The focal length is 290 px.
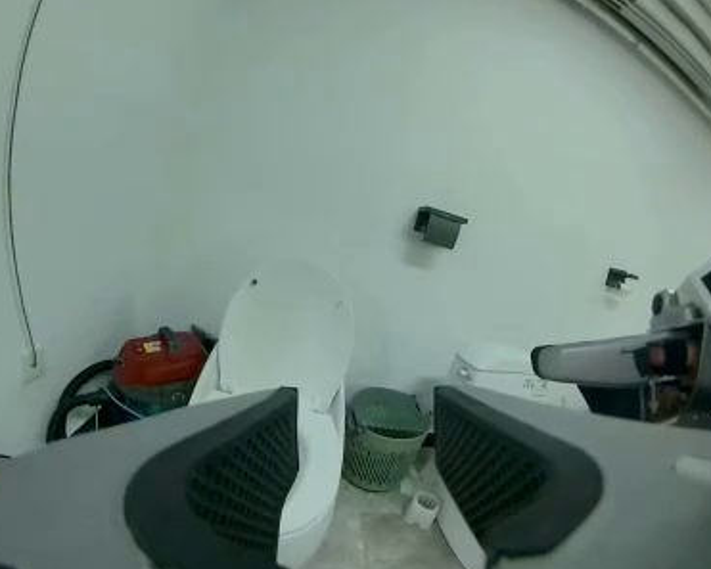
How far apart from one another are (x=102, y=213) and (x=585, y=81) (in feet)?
7.305

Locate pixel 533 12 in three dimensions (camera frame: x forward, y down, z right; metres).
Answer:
(0.952, -1.391, 0.921)

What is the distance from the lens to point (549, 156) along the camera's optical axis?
1.121 m

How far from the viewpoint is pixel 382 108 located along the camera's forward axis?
3.392 ft

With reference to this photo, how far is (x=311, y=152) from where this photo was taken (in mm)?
1053

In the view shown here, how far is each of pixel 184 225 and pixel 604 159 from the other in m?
2.065

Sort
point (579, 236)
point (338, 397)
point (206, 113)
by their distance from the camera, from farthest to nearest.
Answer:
point (579, 236), point (206, 113), point (338, 397)

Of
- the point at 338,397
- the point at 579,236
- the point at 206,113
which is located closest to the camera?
the point at 338,397

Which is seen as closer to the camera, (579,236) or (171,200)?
(171,200)

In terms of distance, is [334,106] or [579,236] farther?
[579,236]

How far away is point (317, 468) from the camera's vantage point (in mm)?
617

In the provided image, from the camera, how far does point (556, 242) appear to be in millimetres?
1211

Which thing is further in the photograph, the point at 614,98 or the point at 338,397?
the point at 614,98

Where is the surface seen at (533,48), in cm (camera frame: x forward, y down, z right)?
(100.1, -114.9, 88.1)

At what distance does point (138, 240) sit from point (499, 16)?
6.308 feet

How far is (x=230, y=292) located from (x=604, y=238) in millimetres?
1859

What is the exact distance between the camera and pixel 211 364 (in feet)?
2.559

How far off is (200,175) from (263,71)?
0.497m

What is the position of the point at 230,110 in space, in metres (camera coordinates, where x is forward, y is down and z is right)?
(0.989, -0.688, -0.511)

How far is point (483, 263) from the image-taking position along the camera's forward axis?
3.935 feet

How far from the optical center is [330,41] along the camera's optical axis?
3.141ft

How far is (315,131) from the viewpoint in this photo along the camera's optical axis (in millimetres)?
1037

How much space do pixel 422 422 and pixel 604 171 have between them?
5.142 ft
